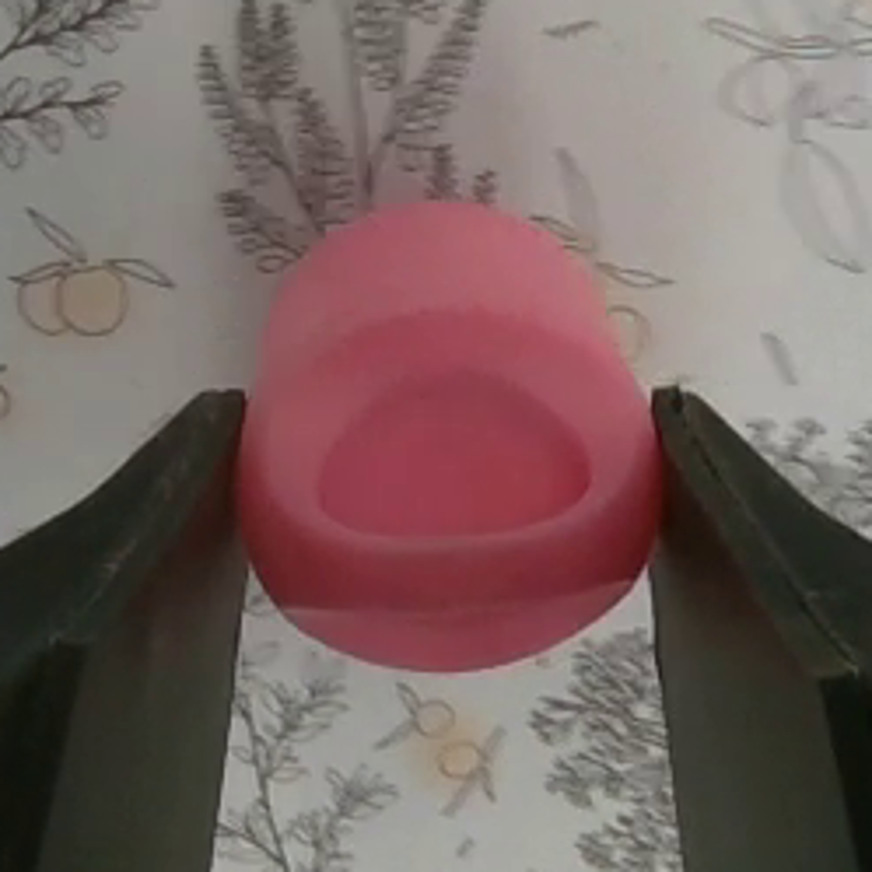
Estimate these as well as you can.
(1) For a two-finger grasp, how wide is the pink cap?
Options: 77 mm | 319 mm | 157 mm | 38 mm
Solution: 38 mm
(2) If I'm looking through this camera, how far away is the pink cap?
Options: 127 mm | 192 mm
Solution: 127 mm
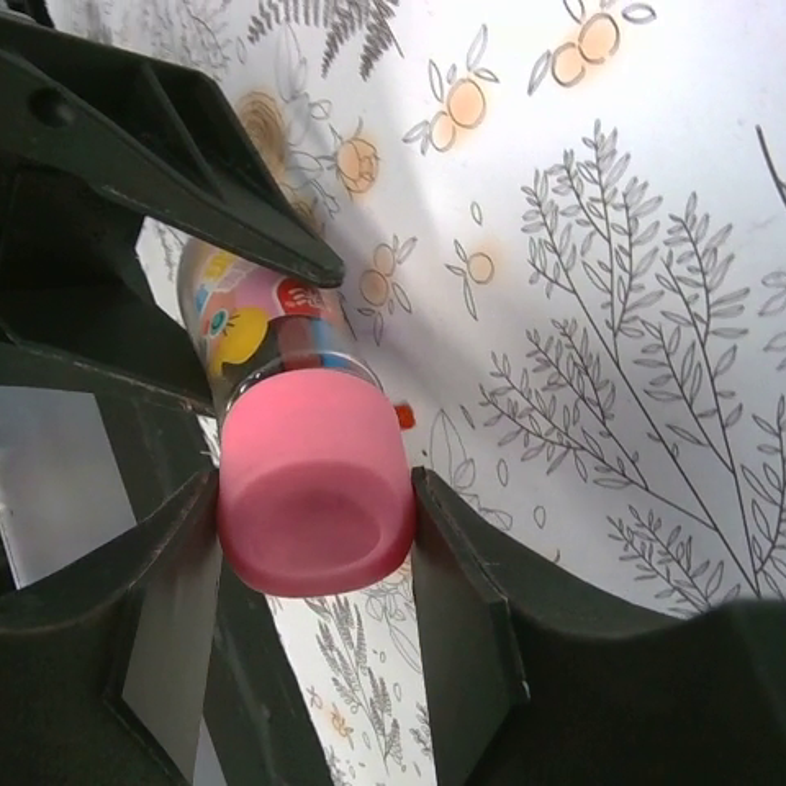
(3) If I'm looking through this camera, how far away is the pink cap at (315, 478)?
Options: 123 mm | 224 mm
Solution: 123 mm
